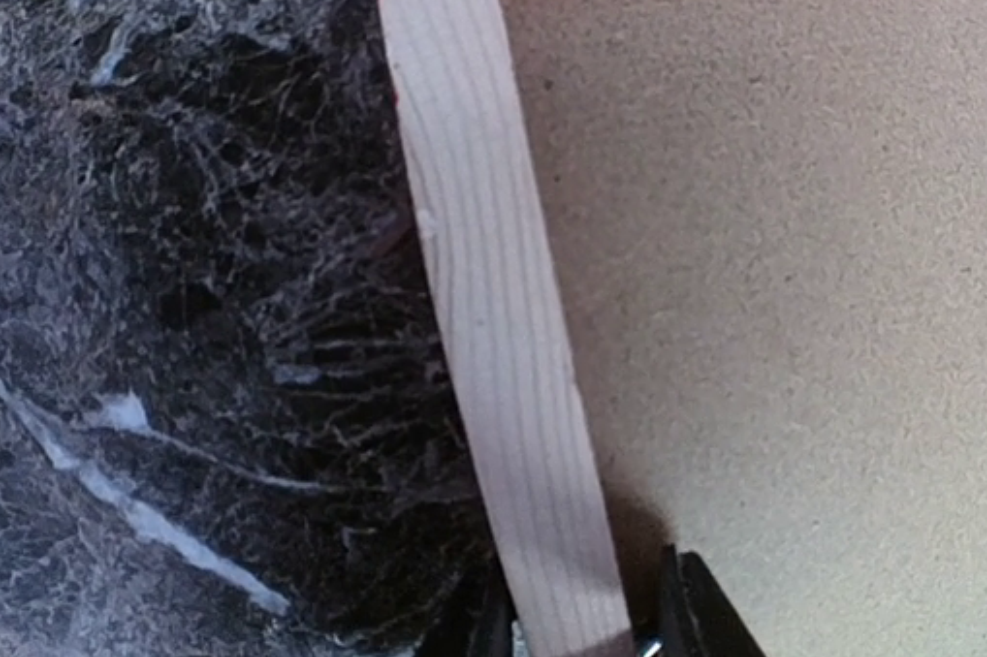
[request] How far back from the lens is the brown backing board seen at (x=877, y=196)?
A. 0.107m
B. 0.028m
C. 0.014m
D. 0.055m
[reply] A
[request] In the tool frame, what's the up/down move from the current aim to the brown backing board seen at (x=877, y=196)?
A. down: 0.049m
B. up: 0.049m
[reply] B
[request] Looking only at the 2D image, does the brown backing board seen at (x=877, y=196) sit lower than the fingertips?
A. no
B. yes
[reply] A
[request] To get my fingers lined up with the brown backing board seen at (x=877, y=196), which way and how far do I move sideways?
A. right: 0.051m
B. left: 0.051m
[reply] A
